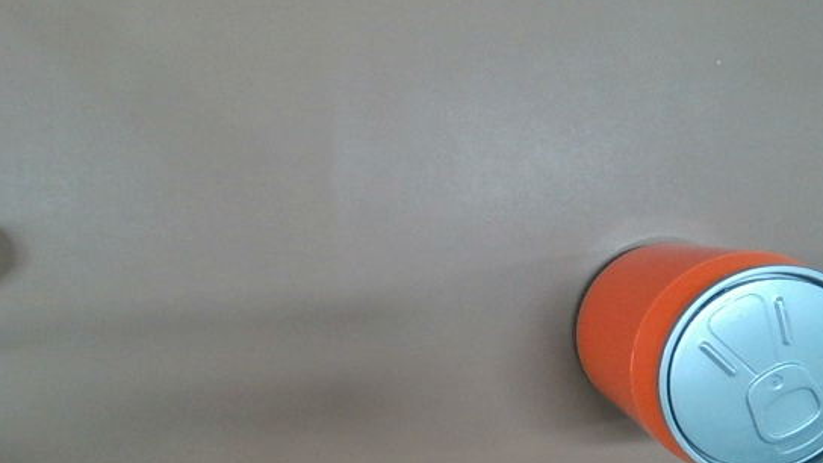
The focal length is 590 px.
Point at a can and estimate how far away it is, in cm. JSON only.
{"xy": [745, 356], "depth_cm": 42.0}
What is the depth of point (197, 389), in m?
0.645
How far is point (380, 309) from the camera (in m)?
0.628
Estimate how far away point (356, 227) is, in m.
0.615
